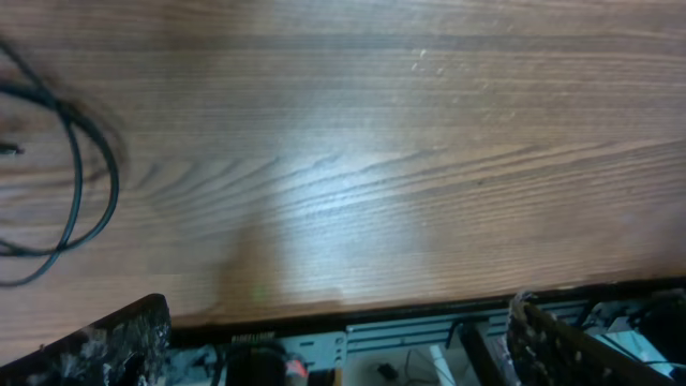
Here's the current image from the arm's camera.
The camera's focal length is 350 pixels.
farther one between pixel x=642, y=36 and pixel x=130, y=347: pixel x=642, y=36
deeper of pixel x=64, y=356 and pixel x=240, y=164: pixel x=240, y=164
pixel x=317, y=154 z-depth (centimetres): 28.3
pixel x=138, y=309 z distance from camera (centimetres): 8.2
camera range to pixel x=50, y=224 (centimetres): 28.5
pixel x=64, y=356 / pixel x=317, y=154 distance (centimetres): 23.1
